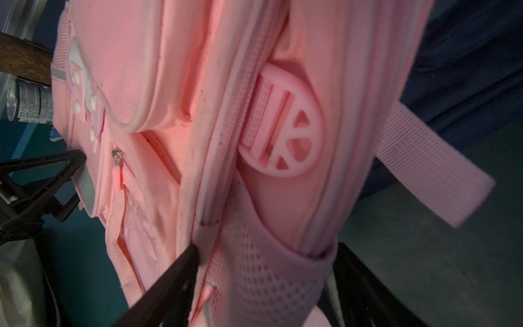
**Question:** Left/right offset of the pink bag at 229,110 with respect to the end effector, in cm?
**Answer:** left by 1.3 cm

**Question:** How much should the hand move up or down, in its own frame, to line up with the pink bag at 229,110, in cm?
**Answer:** up by 7.0 cm

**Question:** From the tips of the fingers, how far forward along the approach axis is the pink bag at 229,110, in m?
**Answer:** 0.012 m

